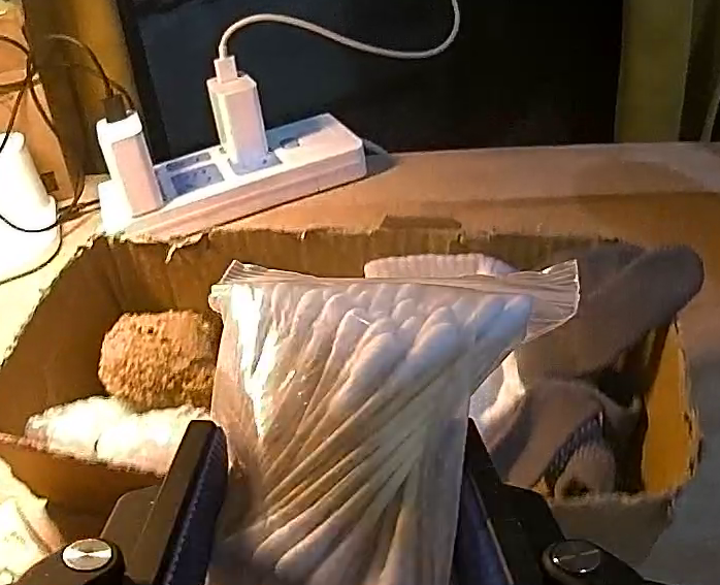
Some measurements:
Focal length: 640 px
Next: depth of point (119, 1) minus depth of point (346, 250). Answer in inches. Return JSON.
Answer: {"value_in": 8.8}
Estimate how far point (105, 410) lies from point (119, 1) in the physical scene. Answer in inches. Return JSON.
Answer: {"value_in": 16.5}
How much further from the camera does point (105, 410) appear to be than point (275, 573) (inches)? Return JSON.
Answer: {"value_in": 5.7}
